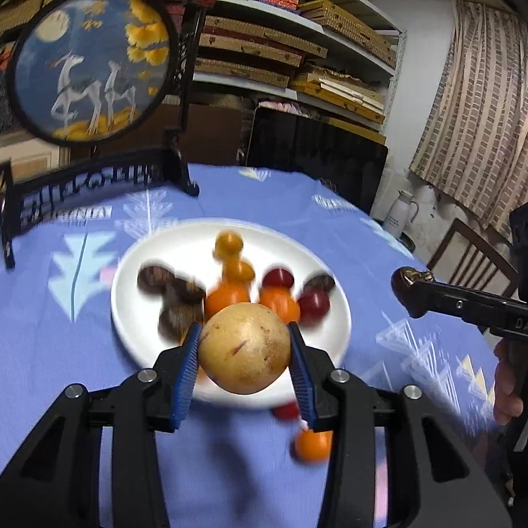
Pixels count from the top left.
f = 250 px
For a two-finger grasp, how wide is the round tan fruit @ (245, 349) in cm? Number only.
4.0
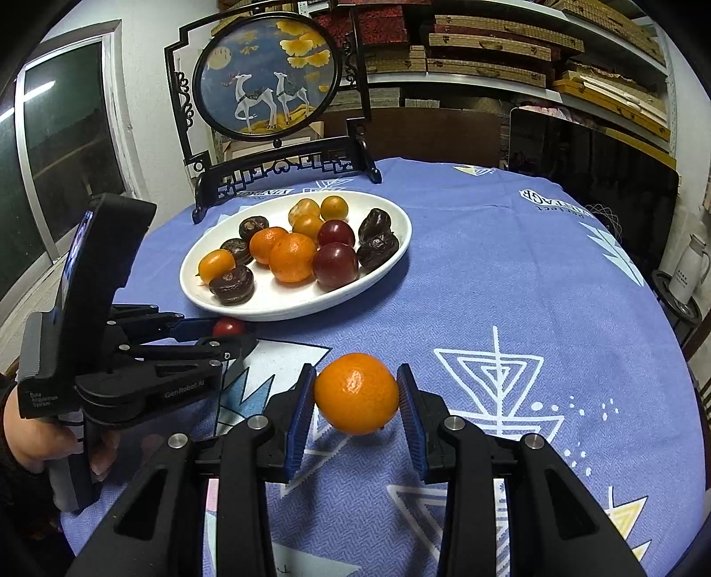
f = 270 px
For a two-finger grasp, how wide is the orange mandarin in cm? Number only.
3.3
